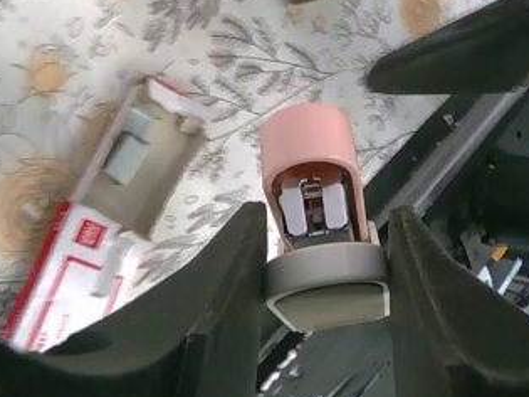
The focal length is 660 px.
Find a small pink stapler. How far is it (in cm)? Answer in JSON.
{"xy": [328, 276], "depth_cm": 12.8}
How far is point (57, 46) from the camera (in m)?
0.260
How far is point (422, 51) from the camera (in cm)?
17.9
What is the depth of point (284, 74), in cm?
34.4
